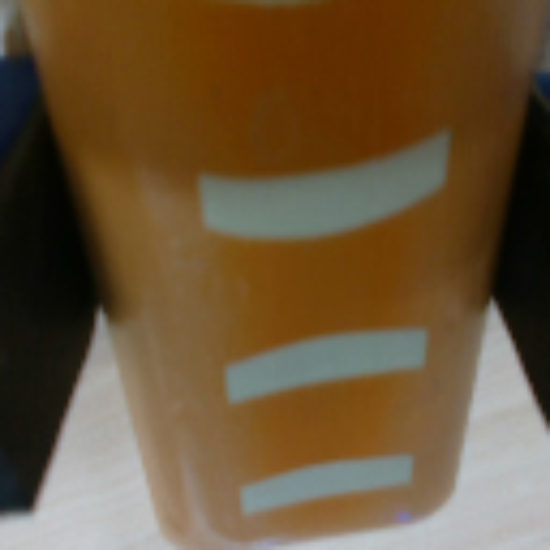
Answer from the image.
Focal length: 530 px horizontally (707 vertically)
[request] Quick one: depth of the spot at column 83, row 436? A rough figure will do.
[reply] 9 cm
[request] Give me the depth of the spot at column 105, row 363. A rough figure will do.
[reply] 9 cm
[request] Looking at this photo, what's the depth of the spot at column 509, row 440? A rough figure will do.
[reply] 10 cm
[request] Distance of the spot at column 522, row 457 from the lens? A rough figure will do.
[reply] 11 cm
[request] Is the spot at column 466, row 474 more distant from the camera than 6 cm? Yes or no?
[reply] Yes
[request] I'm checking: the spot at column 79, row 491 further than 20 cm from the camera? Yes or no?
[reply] No
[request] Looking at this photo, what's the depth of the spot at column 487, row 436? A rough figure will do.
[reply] 10 cm
